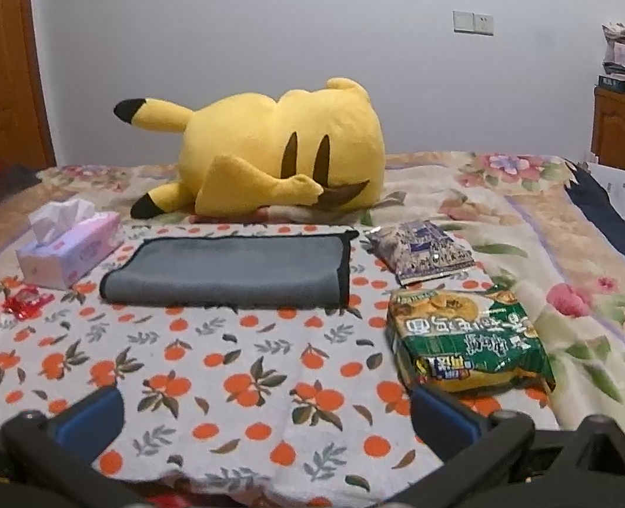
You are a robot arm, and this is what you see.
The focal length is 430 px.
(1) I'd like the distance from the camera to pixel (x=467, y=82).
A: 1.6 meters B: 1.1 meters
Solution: A
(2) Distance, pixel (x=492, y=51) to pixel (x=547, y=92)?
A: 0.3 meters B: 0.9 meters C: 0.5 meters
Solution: A
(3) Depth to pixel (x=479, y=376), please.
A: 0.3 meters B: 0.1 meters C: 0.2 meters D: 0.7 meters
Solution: A
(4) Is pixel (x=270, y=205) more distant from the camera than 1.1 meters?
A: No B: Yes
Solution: A
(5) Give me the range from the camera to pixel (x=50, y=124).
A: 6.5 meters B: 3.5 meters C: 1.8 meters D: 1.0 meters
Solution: C
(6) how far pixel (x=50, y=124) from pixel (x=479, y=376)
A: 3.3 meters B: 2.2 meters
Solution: B
